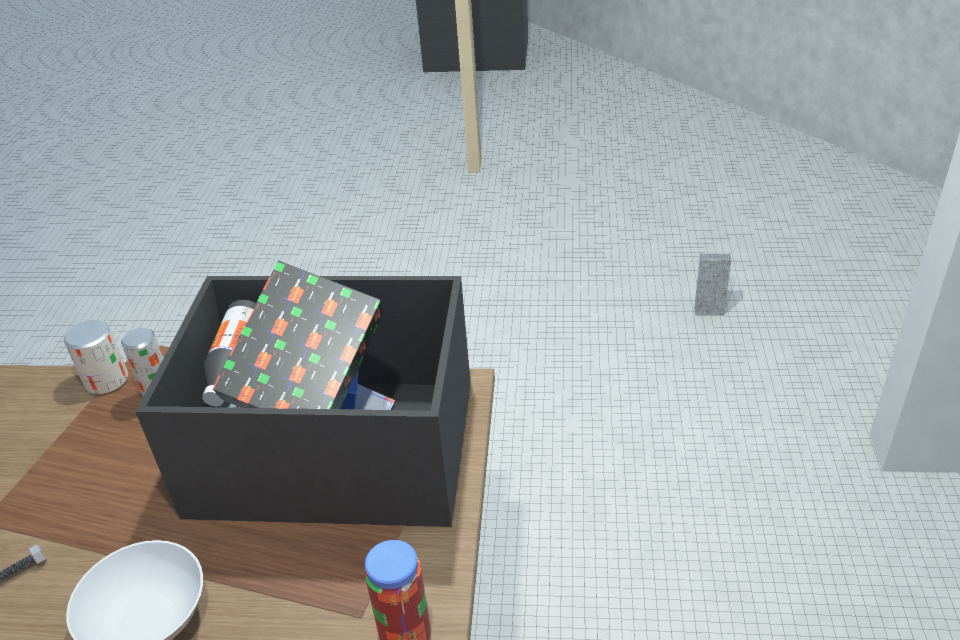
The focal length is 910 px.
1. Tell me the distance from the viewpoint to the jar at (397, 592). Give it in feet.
3.5 ft
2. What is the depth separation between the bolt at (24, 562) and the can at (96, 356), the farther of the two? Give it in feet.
0.8 ft
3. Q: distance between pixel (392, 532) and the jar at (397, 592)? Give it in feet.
0.8 ft
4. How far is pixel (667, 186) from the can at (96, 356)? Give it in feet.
7.8 ft
